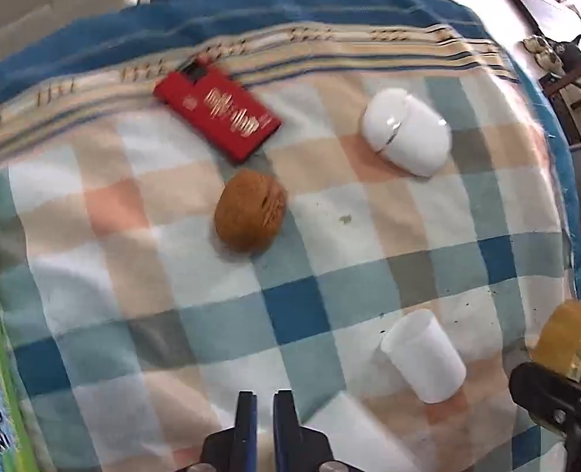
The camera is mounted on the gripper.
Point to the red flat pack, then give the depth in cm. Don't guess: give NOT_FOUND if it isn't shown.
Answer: 216,111, 19.2 cm
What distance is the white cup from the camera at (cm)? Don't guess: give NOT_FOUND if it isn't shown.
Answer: 17.6
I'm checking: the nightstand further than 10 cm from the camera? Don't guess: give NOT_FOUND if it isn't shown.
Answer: NOT_FOUND
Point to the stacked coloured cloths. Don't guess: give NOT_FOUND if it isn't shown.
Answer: NOT_FOUND
